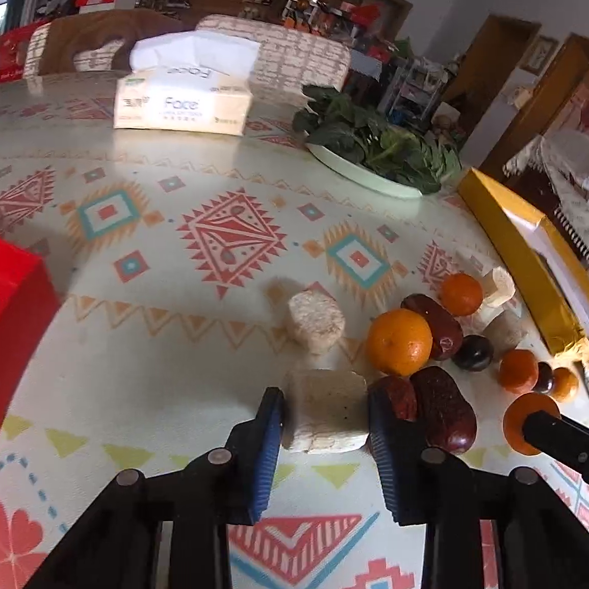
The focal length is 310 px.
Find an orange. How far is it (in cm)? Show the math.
Pixel: (399, 337)
Edges: (368, 335), (431, 348)
Span in the image = √((431 − 368)² + (348 − 335)²) = 64 px
Real span ≈ 3.4 cm
Distance from the camera = focal length × real span ÷ span in the image = 310 × 3.4 ÷ 64 = 16.5 cm
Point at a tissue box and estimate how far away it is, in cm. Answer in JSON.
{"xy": [161, 98], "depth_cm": 21.3}
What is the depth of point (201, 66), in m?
0.224
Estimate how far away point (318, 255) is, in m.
0.212
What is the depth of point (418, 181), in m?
0.295
